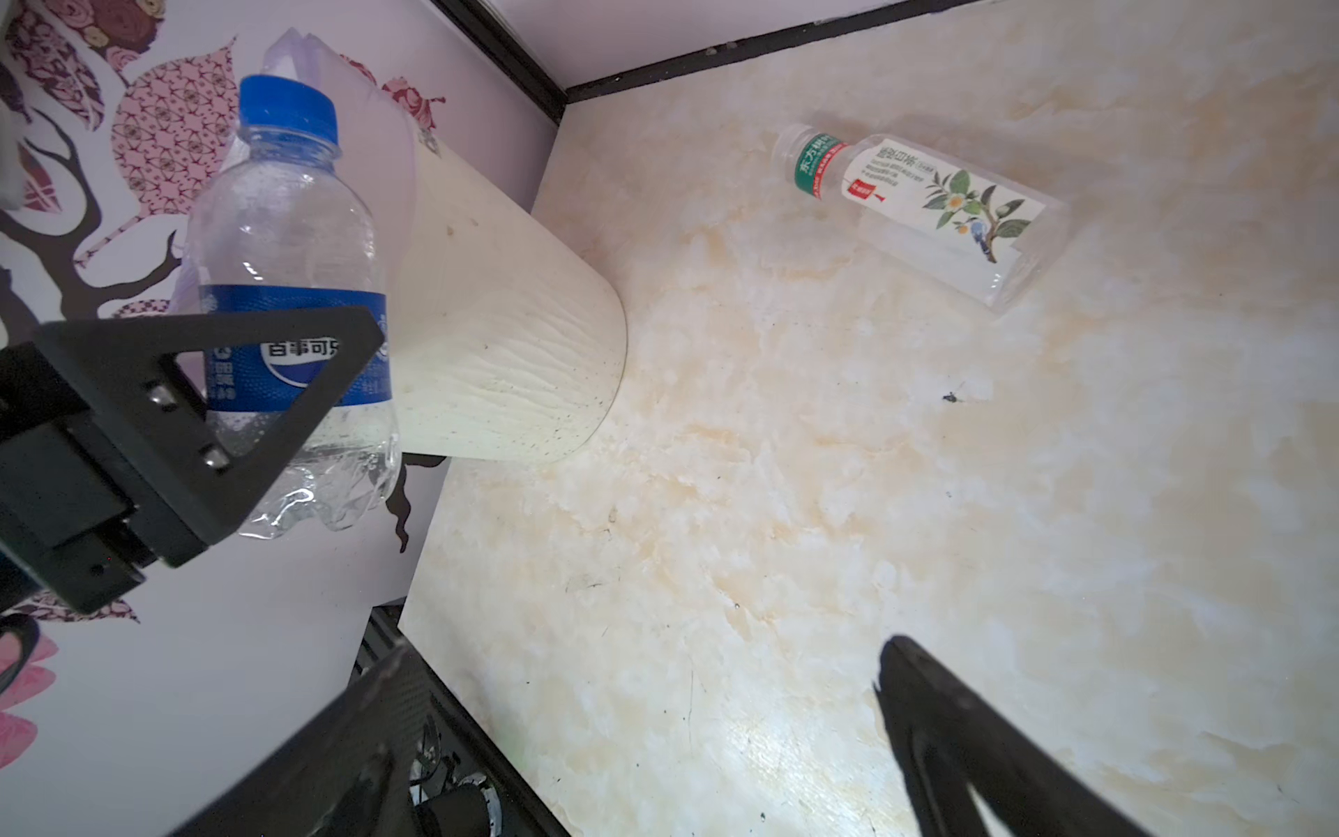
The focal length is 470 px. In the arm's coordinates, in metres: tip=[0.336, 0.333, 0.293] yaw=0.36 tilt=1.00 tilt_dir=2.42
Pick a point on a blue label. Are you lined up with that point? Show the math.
Blue label: pixel (262, 376)
Going straight down, the gripper lands at: (893, 612)
Offset right in the picture ≈ -0.132 m
Offset up in the picture ≈ 0.078 m
Picture right, in the arm's axes = (cos(yaw), sin(yaw)) = (cos(0.36), sin(0.36)) = (0.936, 0.352)
Picture up, in the arm's axes = (-sin(yaw), cos(yaw)) = (-0.352, 0.936)
Move = offset right × picture right + offset up × picture up = -0.132 × (0.936, 0.352) + 0.078 × (-0.352, 0.936) = (-0.151, 0.027) m
Target = tip + move = (0.336, 0.333) + (-0.151, 0.027) = (0.185, 0.360) m
Distance to move = √((-0.151)² + 0.027²) = 0.153 m
Lined up (within 0.02 m)? 0.153 ≥ 0.02, so no
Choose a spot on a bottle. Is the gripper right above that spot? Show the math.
Bottle: pixel (978, 231)
Going straight down, the gripper lands at: (893, 612)
Offset right in the picture ≈ 0.091 m
Offset up in the picture ≈ 0.192 m
Picture right, in the arm's axes = (cos(yaw), sin(yaw)) = (cos(0.36), sin(0.36)) = (0.936, 0.352)
Picture up, in the arm's axes = (-sin(yaw), cos(yaw)) = (-0.352, 0.936)
Move = offset right × picture right + offset up × picture up = 0.091 × (0.936, 0.352) + 0.192 × (-0.352, 0.936) = (0.018, 0.212) m
Target = tip + move = (0.336, 0.333) + (0.018, 0.212) = (0.354, 0.545) m
Distance to move = √(0.018² + 0.212²) = 0.213 m
Lined up (within 0.02 m)? 0.213 ≥ 0.02, so no
